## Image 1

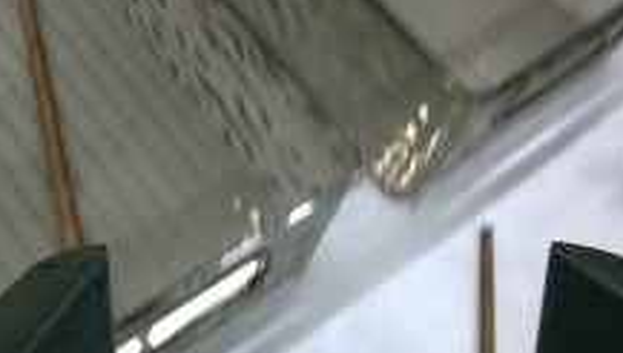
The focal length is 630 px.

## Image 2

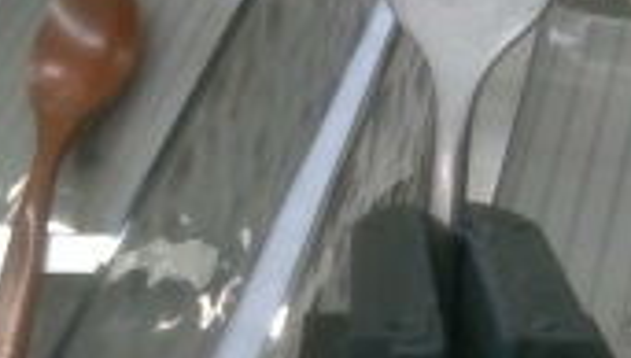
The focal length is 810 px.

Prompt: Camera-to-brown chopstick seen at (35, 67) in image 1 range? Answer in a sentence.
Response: The depth of the brown chopstick seen at (35, 67) in image 1 is 0.260 m.

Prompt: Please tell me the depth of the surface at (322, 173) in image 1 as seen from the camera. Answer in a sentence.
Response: The estimated depth of the surface at (322, 173) in image 1 from the camera is 0.204 m.

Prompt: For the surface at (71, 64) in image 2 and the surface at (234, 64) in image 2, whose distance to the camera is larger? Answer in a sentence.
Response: When the surface at (71, 64) in image 2 and the surface at (234, 64) in image 2 are compared by camera distance, the farther is the surface at (71, 64) in image 2.

